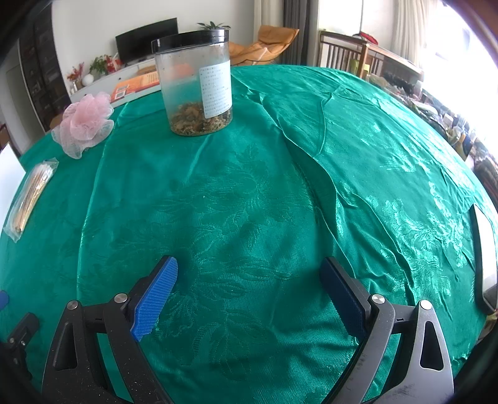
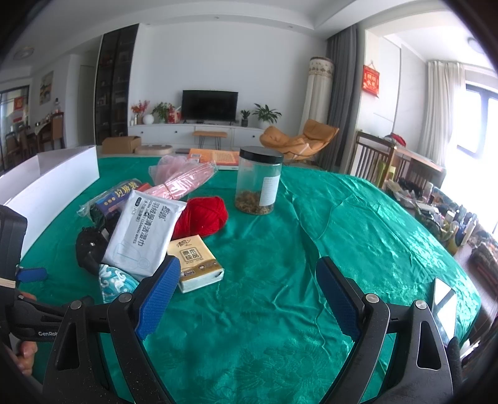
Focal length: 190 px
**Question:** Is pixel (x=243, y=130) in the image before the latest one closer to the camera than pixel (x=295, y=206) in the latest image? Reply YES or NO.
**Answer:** YES

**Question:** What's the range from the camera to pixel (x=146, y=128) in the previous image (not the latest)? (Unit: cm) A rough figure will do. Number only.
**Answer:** 22

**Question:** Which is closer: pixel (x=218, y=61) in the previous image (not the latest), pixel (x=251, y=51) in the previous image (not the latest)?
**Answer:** pixel (x=218, y=61) in the previous image (not the latest)

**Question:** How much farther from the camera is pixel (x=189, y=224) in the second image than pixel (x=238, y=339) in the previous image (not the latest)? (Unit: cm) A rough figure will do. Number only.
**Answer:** 17

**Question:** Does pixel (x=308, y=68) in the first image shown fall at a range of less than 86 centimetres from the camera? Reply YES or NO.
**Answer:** YES

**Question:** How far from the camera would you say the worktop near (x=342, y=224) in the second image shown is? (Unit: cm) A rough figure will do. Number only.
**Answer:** 37

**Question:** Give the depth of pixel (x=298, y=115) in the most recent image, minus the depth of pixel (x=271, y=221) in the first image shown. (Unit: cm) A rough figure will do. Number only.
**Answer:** 263

